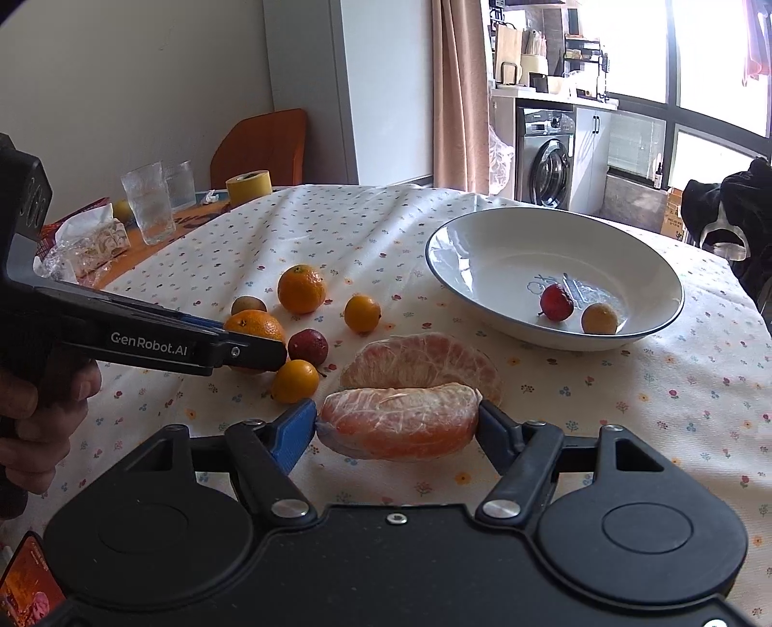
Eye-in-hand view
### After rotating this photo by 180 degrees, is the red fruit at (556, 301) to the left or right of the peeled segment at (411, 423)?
Left.

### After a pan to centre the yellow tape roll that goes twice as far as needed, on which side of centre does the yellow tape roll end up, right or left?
Right.

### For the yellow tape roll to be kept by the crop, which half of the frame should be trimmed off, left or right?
Right.

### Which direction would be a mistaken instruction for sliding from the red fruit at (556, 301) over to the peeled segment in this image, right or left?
Right.

